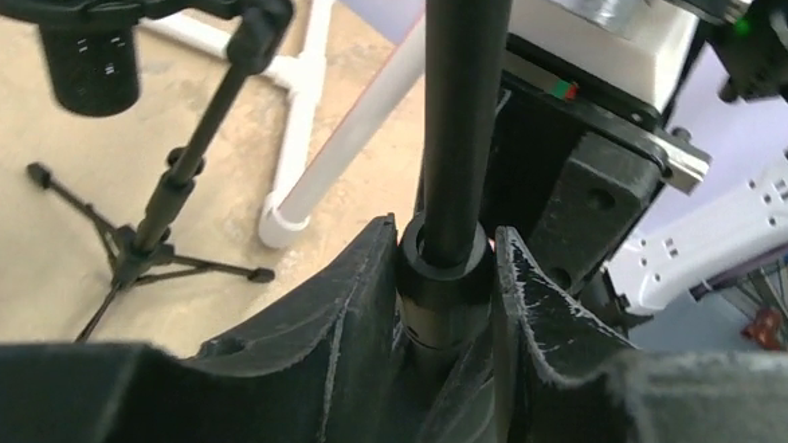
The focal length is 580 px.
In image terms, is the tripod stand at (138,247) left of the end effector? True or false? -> True
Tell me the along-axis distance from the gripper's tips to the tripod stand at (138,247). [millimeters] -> 120 millimeters forward.
